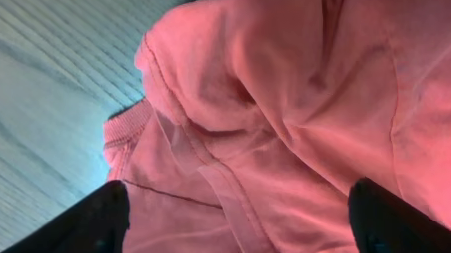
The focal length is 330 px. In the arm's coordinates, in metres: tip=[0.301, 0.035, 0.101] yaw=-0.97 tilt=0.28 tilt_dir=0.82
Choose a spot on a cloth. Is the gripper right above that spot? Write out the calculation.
Cloth: at (322, 86)
Spot straight below the gripper: (248, 112)
Gap right in the picture ~ 0.040 m
Gap up in the picture ~ 0.016 m
Picture right, in the arm's axes = (cos(yaw), sin(yaw)) = (cos(-0.97), sin(-0.97)) = (0.565, -0.825)
Picture up, in the arm's axes = (-sin(yaw), cos(yaw)) = (0.825, 0.565)
Move = gap right * picture right + gap up * picture up = 0.040 * (0.565, -0.825) + 0.016 * (0.825, 0.565) = (0.036, -0.024) m
Goal = tip + move = (0.301, 0.035) + (0.036, -0.024) = (0.337, 0.011) m
Length of the move = sqrt(0.036**2 + (-0.024)**2) = 0.043 m
Lined up (within 0.02 m)? 0.043 >= 0.02, so no
